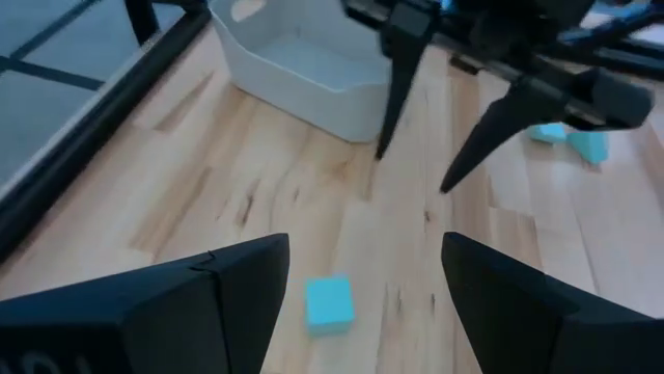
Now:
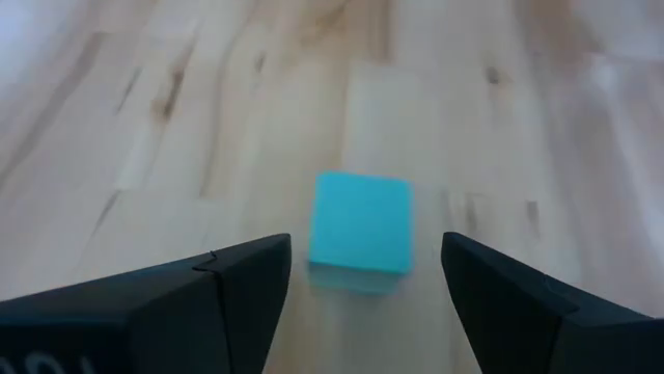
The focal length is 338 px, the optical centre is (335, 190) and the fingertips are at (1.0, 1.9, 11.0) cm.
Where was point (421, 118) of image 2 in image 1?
[382, 240]
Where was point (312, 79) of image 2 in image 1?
[323, 210]
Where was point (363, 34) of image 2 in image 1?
[357, 182]
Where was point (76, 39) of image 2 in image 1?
[196, 171]
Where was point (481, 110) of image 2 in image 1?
[417, 238]
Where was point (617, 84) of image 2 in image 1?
[500, 228]
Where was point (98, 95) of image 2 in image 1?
[207, 207]
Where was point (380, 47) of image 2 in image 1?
[366, 191]
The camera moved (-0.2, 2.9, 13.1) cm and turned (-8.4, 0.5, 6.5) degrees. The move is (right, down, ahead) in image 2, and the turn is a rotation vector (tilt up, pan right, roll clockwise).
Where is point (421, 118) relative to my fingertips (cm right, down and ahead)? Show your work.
Match in image 1: (382, 240)
Lens distortion: small
With the camera's turn undone = (382, 240) rotated by (8.4, -0.5, -6.5) degrees = (381, 185)
Parallax in y = 185 − 118 = 67 px
Pixels from centre = 185 − 190 = -5 px
Depth = (focal length × move down − pixels from centre × move ahead) ÷ parallax = (338 × 2.9 − (-5) × 13.1) ÷ 67 = (980.2 − (-65.5)) ÷ 67 = 1045.7 ÷ 67 = 15.6 cm
Right of the camera = (x − centre x) × depth ÷ focal length = (421 − 335) × 15.6 ÷ 338 = 4.0 cm
Down from the camera = (y − centre y) × depth ÷ focal length = (118 − 190) × 15.6 ÷ 338 = -3.3 cm
Offset = (right, down, depth) − fingertips = (4.0, -3.3, 15.6) − (1.0, 1.9, 11.0) = (3.0, -5.2, 4.6) cm
Would the fingertips close on that exact spot? no
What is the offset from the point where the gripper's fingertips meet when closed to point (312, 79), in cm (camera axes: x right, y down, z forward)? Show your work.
Match in image 1: (323, 210)
Lens distortion: small
With the camera's turn undone = (323, 210) rotated by (8.4, -0.5, -6.5) degrees = (320, 162)
Parallax in y = 162 − 79 = 83 px
Pixels from centre = 162 − 190 = -28 px
Depth = (focal length × move down − pixels from centre × move ahead) ÷ parallax = (338 × 2.9 − (-28) × 13.1) ÷ 83 = (980.2 − (-366.8)) ÷ 83 = 1347 ÷ 83 = 16.2 cm
Right of the camera = (x − centre x) × depth ÷ focal length = (312 − 335) × 16.2 ÷ 338 = -1.1 cm
Down from the camera = (y − centre y) × depth ÷ focal length = (79 − 190) × 16.2 ÷ 338 = -5.3 cm
Offset = (right, down, depth) − fingertips = (-1.1, -5.3, 16.2) − (1.0, 1.9, 11.0) = (-2.1, -7.2, 5.2) cm
Would the fingertips close on that exact spot? no
